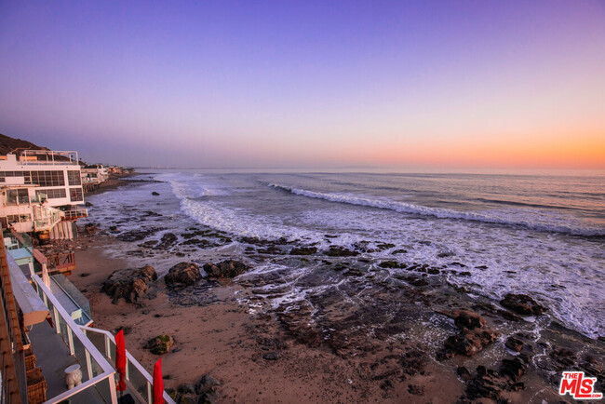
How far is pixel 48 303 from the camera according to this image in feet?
18.8

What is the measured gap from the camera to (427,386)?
648 cm

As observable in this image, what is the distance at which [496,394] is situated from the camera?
6.22m

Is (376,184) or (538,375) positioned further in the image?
(376,184)

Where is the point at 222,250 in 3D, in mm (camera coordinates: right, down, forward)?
(-5020, 3082, 16969)

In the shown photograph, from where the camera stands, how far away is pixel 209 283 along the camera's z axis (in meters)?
12.3

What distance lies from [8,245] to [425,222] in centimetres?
2707

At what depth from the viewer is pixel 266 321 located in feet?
30.3

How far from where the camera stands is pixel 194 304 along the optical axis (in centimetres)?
1034

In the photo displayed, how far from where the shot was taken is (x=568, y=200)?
3516 cm

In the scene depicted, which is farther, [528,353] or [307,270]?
[307,270]

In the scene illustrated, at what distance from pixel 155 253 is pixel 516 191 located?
178 ft

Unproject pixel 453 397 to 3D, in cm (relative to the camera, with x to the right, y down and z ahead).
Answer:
(349, 449, 620)

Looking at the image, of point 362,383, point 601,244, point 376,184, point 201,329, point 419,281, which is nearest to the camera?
point 362,383

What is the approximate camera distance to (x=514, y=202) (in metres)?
34.4

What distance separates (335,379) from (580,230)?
25398 mm

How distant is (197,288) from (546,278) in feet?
53.0

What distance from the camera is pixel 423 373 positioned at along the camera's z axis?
6883 millimetres

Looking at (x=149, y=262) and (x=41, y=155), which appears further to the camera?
(x=41, y=155)

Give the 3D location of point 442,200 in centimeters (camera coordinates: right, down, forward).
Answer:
(1949, -19, 3744)

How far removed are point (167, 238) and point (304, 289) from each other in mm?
12522

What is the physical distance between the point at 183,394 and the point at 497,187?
2406 inches

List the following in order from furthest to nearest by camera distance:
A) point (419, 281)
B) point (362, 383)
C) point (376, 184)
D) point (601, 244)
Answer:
point (376, 184) > point (601, 244) > point (419, 281) > point (362, 383)
